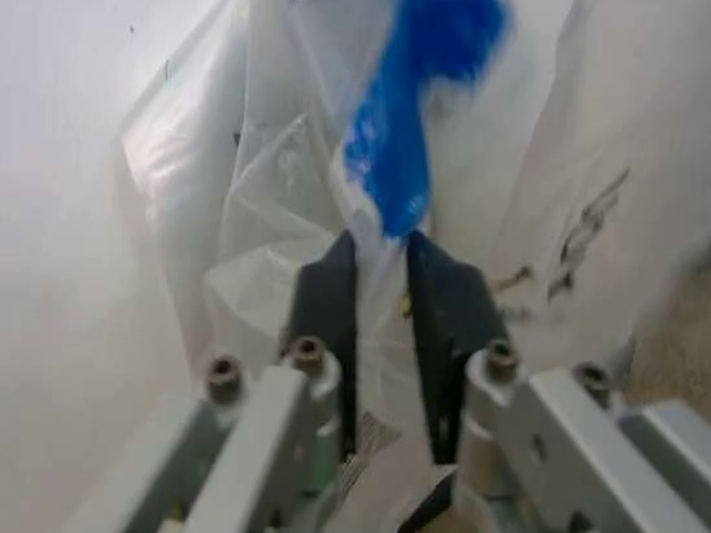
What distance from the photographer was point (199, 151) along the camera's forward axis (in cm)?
25.8

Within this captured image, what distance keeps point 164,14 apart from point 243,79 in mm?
52

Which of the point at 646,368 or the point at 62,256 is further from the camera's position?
the point at 646,368

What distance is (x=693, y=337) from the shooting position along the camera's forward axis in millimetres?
806

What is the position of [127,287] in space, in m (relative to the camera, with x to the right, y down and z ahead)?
(-0.162, 0.011, 0.294)

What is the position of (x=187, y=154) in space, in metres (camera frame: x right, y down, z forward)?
(-0.103, -0.051, 0.255)

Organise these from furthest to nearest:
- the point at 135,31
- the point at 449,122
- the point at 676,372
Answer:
the point at 676,372, the point at 449,122, the point at 135,31

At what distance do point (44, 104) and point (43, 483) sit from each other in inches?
8.78

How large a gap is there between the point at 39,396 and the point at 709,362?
0.989m

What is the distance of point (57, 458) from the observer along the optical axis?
1.045 feet

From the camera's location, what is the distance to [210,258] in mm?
282

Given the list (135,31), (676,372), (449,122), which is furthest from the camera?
(676,372)

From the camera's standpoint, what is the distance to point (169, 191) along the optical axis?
0.256m

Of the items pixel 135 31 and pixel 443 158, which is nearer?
pixel 135 31

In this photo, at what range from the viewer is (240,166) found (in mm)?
271

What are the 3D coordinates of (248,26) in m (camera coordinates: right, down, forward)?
(-0.065, -0.108, 0.250)

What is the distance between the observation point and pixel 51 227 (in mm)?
258

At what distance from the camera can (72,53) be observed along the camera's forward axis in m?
0.231

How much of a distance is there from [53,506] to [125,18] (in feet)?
0.951

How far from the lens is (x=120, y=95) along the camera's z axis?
25.0cm

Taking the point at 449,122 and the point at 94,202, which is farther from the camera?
the point at 449,122

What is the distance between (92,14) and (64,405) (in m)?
0.209

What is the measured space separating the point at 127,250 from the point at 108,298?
31mm
